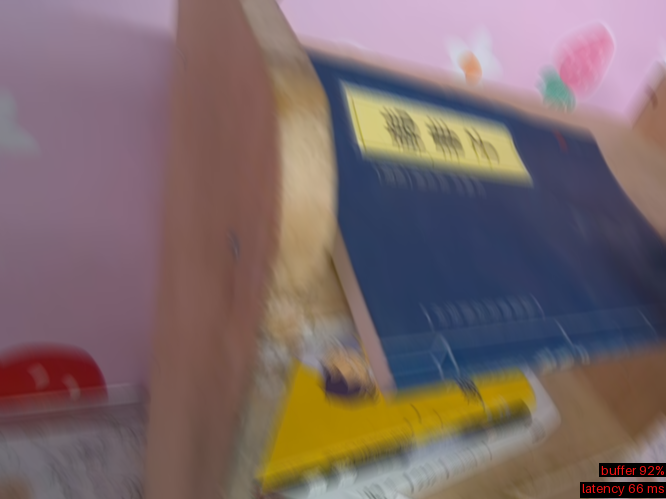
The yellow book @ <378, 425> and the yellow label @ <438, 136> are 17.8 centimeters apart.
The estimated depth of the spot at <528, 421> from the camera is 37.0 centimeters.
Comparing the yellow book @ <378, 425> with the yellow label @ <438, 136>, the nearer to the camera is the yellow label.
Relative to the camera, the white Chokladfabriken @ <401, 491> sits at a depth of 34.1 centimeters.
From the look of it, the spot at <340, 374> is 32.7 centimeters from the camera.
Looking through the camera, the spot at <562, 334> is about 15.7 centimeters away.
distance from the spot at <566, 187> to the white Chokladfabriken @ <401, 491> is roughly 22.8 centimeters
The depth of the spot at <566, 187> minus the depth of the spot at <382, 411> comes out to -9.0 centimeters.
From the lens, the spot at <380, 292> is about 14.8 centimeters away.
